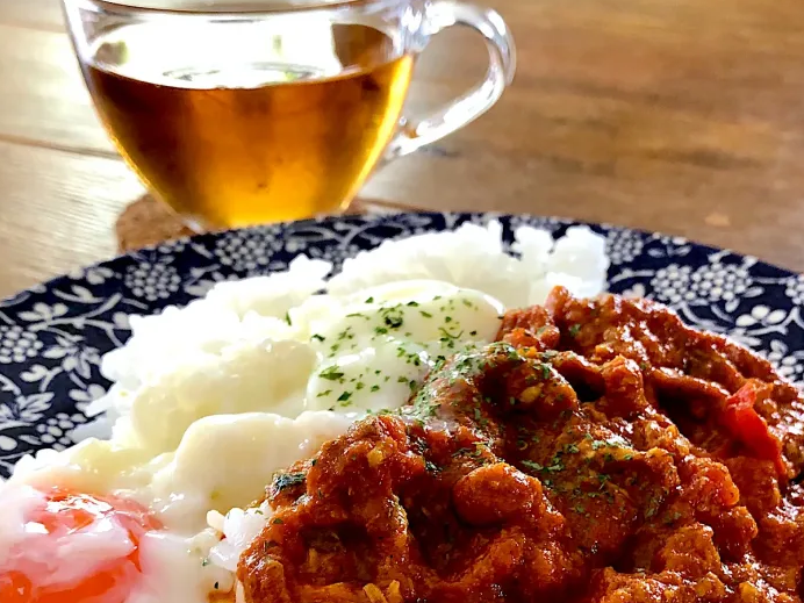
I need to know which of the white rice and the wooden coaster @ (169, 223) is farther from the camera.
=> Looks like the wooden coaster.
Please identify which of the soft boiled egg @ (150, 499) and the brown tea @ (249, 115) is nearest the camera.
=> The soft boiled egg is closer to the camera.
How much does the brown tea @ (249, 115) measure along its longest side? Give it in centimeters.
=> It comes to about 7.6 centimeters.
